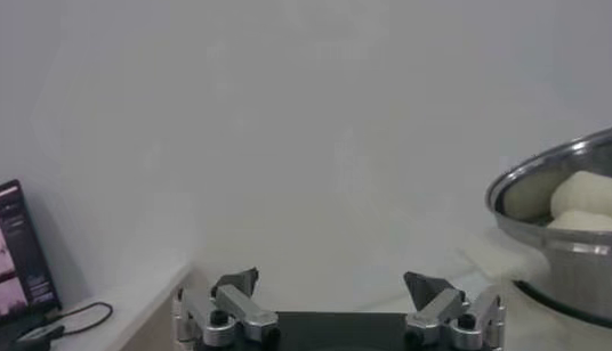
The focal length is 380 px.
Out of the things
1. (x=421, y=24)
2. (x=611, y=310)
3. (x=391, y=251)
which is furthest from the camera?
(x=391, y=251)

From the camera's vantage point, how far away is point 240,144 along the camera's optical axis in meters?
0.671

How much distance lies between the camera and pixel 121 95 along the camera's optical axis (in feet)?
2.222

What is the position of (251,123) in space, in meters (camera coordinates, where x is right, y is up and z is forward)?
(-0.094, 0.091, 0.664)

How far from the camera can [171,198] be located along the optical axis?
695mm

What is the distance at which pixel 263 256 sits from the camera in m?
0.695

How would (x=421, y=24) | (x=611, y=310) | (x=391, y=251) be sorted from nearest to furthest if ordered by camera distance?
(x=611, y=310)
(x=421, y=24)
(x=391, y=251)

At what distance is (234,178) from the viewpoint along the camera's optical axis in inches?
26.76

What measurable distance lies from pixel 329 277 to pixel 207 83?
1.344 feet

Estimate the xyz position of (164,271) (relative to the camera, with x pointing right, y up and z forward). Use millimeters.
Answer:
(-259, -177, 693)

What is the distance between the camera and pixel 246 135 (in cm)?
66.8

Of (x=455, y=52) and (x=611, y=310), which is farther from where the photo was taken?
(x=455, y=52)

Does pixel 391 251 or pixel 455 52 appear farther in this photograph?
pixel 391 251

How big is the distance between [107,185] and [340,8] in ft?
1.712

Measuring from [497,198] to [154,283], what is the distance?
0.549 meters

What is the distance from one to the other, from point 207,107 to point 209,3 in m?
0.173

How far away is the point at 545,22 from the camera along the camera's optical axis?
602 mm

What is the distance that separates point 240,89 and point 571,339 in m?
0.567

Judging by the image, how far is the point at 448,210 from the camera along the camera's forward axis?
655mm

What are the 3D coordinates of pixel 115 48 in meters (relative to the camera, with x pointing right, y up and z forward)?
(-0.331, 0.222, 0.667)

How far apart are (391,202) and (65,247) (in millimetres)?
621

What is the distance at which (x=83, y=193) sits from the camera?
70.8 centimetres
